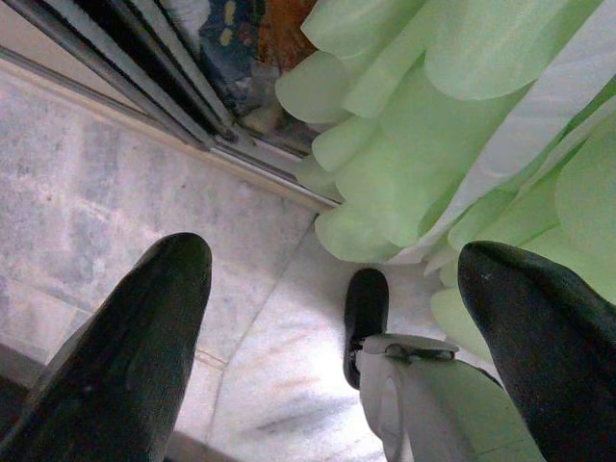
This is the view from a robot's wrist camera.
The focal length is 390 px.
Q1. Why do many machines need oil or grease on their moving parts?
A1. It reduces friction and wear between the parts.

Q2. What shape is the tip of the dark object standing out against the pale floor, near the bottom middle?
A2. Rounded

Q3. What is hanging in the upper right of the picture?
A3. A pale green and white curtain

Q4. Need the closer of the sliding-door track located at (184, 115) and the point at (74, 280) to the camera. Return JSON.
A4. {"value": "sliding-door track located at (184, 115)"}

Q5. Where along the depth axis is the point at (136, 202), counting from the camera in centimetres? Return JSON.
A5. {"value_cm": 68.0}

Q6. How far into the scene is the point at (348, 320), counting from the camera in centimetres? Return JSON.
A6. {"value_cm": 64.4}

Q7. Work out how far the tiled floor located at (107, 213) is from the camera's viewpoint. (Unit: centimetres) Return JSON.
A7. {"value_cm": 68.3}

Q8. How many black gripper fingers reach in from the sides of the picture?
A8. Two

